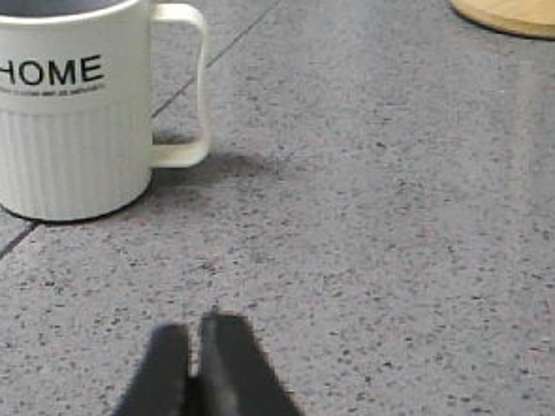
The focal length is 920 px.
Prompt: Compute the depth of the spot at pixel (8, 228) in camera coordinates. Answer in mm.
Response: 398

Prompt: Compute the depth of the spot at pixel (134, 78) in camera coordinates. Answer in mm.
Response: 382

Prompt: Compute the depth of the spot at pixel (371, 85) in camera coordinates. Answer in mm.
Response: 530

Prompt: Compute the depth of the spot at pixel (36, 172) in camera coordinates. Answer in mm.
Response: 385

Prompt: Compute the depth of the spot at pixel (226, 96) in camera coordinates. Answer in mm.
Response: 517

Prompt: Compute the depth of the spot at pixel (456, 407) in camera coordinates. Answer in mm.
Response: 315

